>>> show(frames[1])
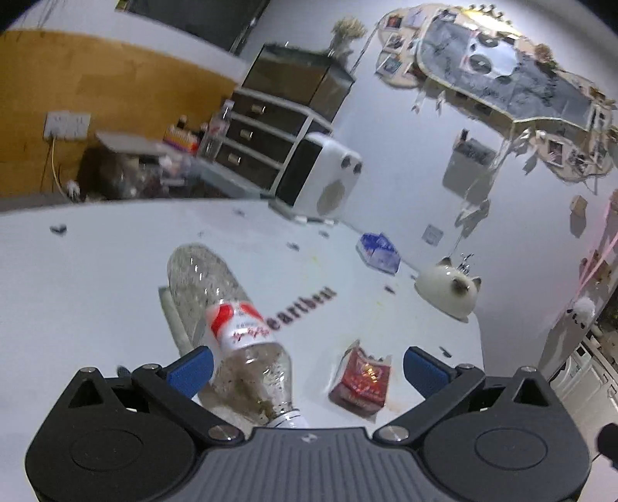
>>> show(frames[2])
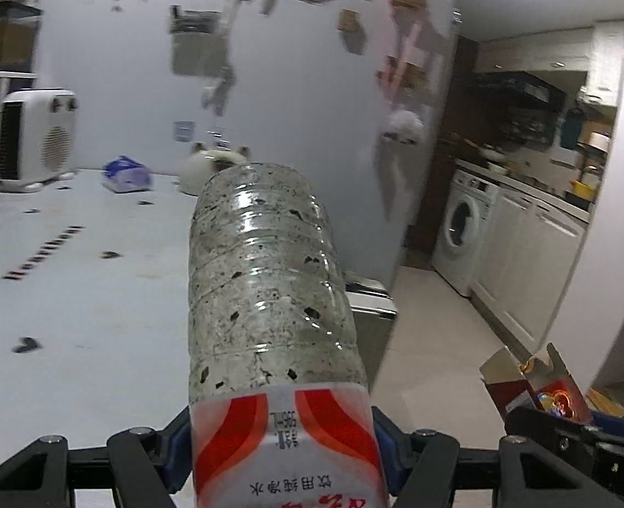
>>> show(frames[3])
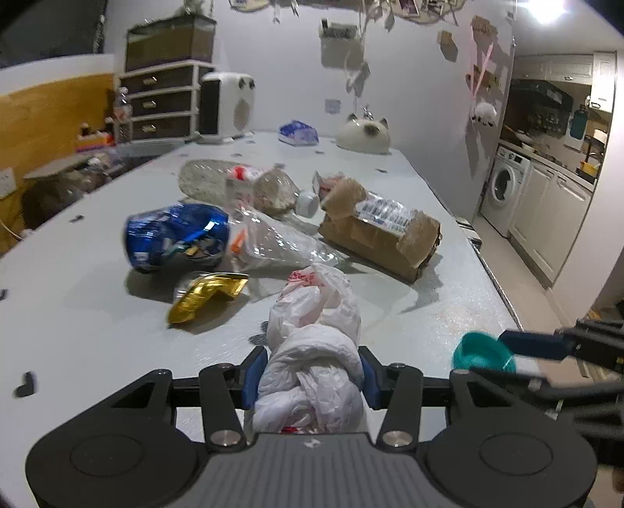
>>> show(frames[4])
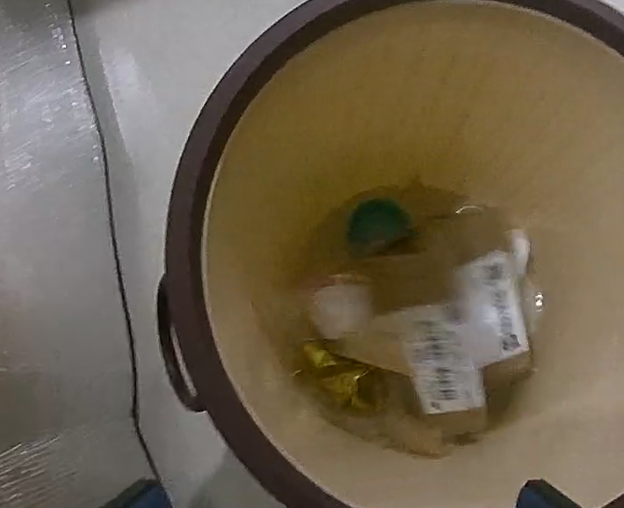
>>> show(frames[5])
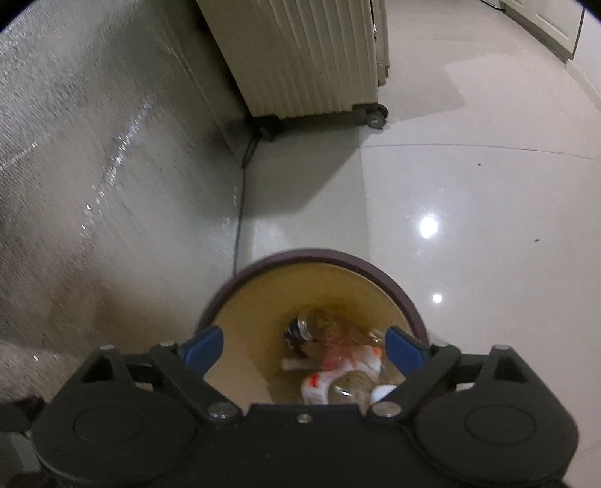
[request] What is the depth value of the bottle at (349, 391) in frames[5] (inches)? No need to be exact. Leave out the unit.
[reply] 12
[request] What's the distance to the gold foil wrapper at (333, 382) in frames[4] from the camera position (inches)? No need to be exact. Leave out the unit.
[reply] 18
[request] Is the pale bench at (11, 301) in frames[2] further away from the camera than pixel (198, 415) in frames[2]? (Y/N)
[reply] Y
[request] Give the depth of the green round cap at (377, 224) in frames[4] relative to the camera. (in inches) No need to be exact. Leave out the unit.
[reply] 19
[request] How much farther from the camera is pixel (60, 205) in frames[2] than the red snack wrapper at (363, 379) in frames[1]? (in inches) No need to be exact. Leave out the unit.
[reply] 16
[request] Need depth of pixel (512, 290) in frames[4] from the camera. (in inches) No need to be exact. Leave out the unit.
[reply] 17
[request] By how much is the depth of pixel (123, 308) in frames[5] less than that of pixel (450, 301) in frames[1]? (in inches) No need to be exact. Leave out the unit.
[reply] 15
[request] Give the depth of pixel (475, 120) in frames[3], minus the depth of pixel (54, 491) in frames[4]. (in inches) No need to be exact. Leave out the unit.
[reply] 22
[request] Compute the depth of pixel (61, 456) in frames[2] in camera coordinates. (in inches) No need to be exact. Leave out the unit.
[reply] 3
